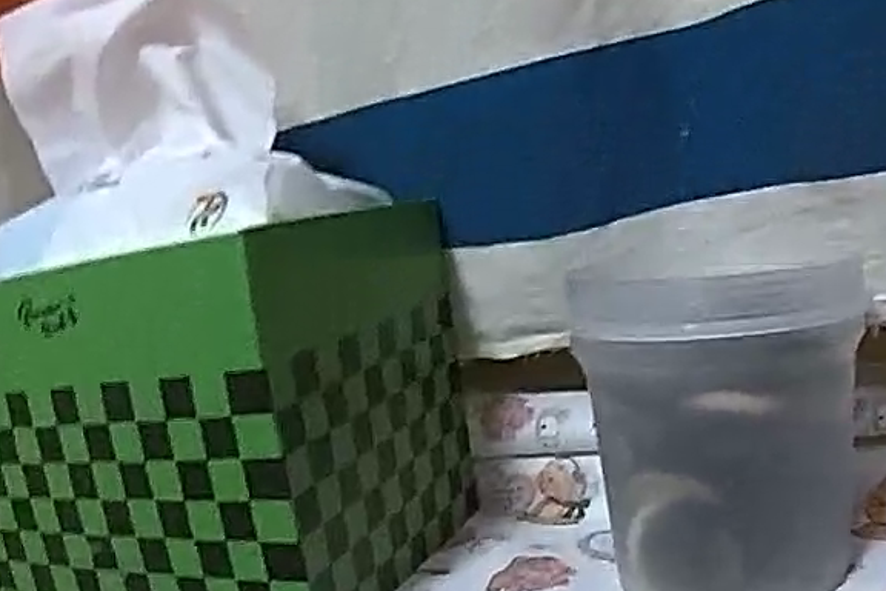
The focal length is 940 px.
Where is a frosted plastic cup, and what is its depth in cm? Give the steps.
Pixel: (725, 385)
Endpoints: (601, 446), (853, 437)
Size in pixels = √((853 − 601)² + (446 − 437)²) = 252 px
Real size ≈ 7.7 cm
Depth = focal length × real size ÷ size in pixels = 940 × 7.7 ÷ 252 = 28.7 cm
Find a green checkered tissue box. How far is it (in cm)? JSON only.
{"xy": [211, 440], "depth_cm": 26.8}
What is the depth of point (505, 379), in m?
0.396
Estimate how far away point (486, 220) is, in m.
0.361
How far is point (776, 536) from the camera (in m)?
0.273
